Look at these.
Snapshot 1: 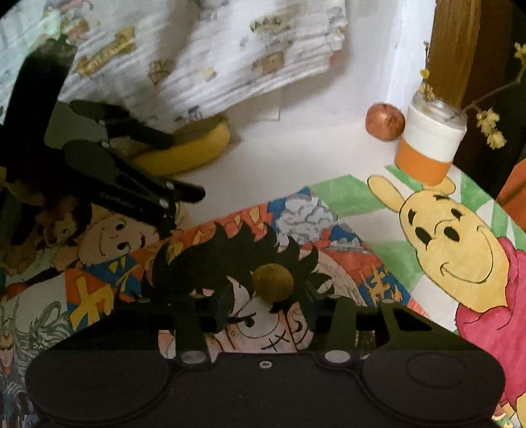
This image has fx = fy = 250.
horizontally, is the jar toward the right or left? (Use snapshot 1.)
Right
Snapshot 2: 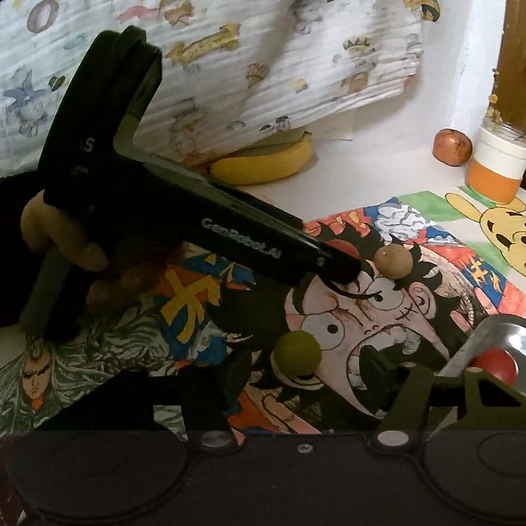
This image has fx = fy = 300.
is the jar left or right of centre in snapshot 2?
Right
